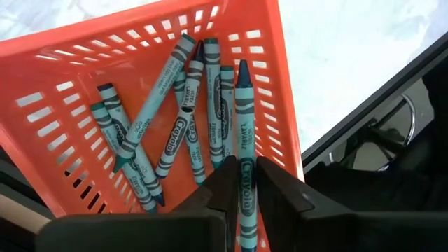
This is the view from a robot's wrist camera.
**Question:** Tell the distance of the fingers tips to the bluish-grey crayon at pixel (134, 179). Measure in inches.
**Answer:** Distance from the claw tips to the bluish-grey crayon at pixel (134, 179) is estimated at 2.7 inches.

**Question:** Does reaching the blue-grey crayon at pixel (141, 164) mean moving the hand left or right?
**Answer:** The lateral correction needed for the blue-grey crayon at pixel (141, 164) is to the left.

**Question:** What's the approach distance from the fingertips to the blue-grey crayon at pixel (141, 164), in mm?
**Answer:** Along the gripper's pointing direction, the blue-grey crayon at pixel (141, 164) lies ahead of the fingertips by 19 millimetres.

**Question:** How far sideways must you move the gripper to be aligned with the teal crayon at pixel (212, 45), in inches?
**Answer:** The lateral move that lines the hand up with the teal crayon at pixel (212, 45) is 0.7 inches to the left.

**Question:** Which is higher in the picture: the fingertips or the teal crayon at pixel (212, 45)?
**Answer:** In the picture, the teal crayon at pixel (212, 45) appears higher than the fingertips.

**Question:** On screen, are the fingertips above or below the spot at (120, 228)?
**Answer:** The fingertips appear above the spot at (120, 228) in the photo.

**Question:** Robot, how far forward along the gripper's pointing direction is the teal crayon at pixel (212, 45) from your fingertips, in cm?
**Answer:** The approach depth from the fingertips to the teal crayon at pixel (212, 45) is about 3.0 centimetres.

